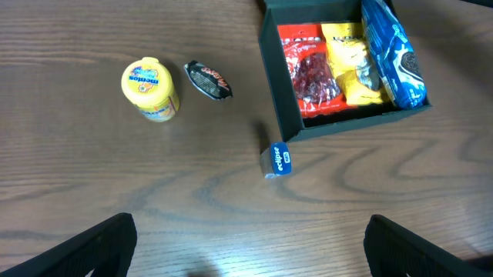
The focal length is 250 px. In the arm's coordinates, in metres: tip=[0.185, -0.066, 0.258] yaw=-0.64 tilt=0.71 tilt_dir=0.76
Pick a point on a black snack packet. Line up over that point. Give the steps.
Black snack packet: at (208, 81)
Spot straight below the gripper: (219, 206)
Gap right in the picture ≈ -0.023 m
Gap up in the picture ≈ 0.182 m
Picture right, in the arm's axes = (cos(yaw), sin(yaw)) = (cos(-0.64), sin(-0.64)) = (0.802, -0.597)
Picture up, in the arm's axes = (-sin(yaw), cos(yaw)) = (0.597, 0.802)
Move = gap right × picture right + gap up × picture up = -0.023 × (0.802, -0.597) + 0.182 × (0.597, 0.802) = (0.090, 0.160) m
Goal = tip + move = (0.185, -0.066) + (0.090, 0.160) = (0.275, 0.094) m
Length of the move = √(0.090² + 0.160²) = 0.184 m
Lined up before moving (within 0.02 m)? 0.184 ≥ 0.02, so no
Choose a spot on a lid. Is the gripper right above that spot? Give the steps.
Lid: at (146, 77)
Spot straight below the gripper: (219, 206)
Gap right in the picture ≈ -0.091 m
Gap up in the picture ≈ 0.144 m
Picture right, in the arm's axes = (cos(yaw), sin(yaw)) = (cos(-0.64), sin(-0.64)) = (0.802, -0.597)
Picture up, in the arm's axes = (-sin(yaw), cos(yaw)) = (0.597, 0.802)
Move = gap right × picture right + gap up × picture up = -0.091 × (0.802, -0.597) + 0.144 × (0.597, 0.802) = (0.013, 0.170) m
Goal = tip + move = (0.185, -0.066) + (0.013, 0.170) = (0.198, 0.104) m
Length of the move = √(0.013² + 0.170²) = 0.170 m
Lined up (within 0.02 m)? 0.170 ≥ 0.02, so no
